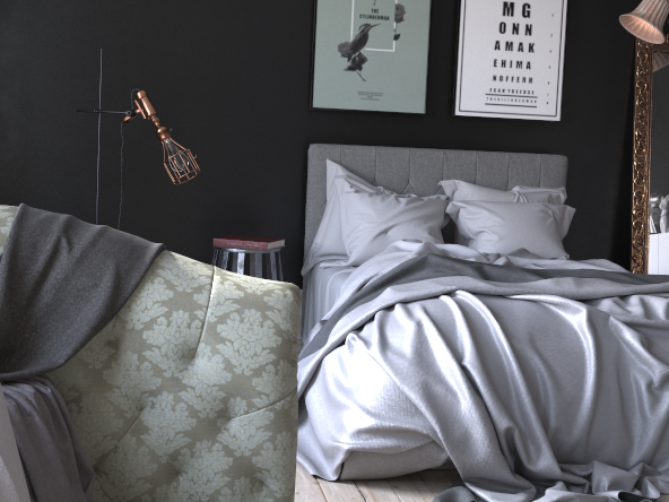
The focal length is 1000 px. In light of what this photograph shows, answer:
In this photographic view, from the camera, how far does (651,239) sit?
22.8 feet

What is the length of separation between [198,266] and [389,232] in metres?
3.42

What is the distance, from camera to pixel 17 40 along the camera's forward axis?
6175 millimetres

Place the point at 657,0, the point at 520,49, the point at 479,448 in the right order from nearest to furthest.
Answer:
the point at 479,448 < the point at 657,0 < the point at 520,49

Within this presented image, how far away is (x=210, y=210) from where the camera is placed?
6.51m

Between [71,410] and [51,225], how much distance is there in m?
0.45

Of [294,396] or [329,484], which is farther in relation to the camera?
[329,484]

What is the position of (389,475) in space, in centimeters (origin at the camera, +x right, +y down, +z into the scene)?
(21, 87, 393)

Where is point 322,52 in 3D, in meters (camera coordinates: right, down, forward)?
(-0.08, -1.29, 6.47)

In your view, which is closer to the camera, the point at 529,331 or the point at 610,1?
the point at 529,331

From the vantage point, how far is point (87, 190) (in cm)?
636

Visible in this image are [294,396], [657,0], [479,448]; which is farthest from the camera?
[657,0]

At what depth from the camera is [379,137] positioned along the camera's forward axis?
6661mm

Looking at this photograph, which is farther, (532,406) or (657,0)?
(657,0)

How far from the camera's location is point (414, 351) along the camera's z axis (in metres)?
4.01

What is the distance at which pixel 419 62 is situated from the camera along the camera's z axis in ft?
21.7

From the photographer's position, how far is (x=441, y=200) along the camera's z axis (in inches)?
249

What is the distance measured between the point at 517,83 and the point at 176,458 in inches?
192

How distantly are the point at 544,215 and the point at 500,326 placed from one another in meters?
2.32

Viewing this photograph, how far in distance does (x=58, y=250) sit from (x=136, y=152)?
13.3 ft

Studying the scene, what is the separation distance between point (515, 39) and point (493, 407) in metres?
3.57

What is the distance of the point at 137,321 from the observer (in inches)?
96.4

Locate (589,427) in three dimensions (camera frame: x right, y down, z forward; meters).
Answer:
(1.02, 0.71, 4.00)
